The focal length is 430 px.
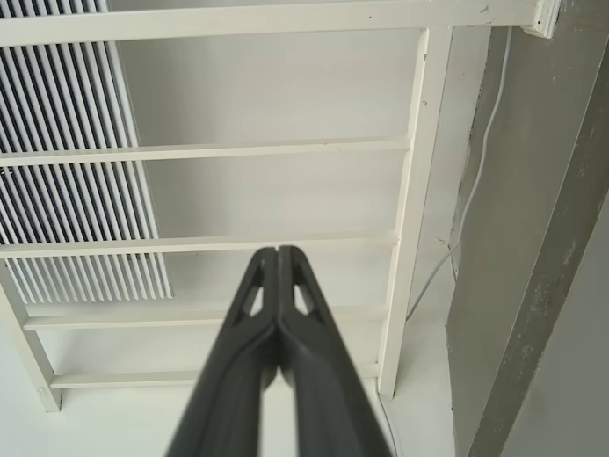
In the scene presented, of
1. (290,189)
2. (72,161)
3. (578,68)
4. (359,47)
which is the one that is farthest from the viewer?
(290,189)

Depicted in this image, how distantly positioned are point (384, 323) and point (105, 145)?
2.300 ft

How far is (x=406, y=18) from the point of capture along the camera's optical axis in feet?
2.085

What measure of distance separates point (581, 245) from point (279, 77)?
2.062 ft

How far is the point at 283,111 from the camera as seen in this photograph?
947 mm

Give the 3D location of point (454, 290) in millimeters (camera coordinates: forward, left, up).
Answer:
(1054, -352, -147)

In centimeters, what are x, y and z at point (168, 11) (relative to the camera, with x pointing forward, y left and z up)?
(60.6, 19.8, 31.6)

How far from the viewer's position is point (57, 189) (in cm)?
83.6

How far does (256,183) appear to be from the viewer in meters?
1.027

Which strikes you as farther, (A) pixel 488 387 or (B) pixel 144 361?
(B) pixel 144 361

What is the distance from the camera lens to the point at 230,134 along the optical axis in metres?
0.966

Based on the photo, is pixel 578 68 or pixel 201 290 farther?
pixel 201 290

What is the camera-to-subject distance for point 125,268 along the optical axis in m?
0.940

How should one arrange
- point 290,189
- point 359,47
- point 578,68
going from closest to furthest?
1. point 578,68
2. point 359,47
3. point 290,189

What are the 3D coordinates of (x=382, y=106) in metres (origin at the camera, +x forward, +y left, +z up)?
(0.958, -0.169, 0.265)

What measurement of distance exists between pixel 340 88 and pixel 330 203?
276 mm

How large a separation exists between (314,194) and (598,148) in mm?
579

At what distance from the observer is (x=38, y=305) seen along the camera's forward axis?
98.7cm

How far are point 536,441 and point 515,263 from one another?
36.9 centimetres

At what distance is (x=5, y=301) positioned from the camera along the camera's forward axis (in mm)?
847

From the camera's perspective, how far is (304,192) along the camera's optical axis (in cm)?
105.0

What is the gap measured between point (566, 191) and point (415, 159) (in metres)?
0.222

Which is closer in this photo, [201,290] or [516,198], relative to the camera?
[516,198]
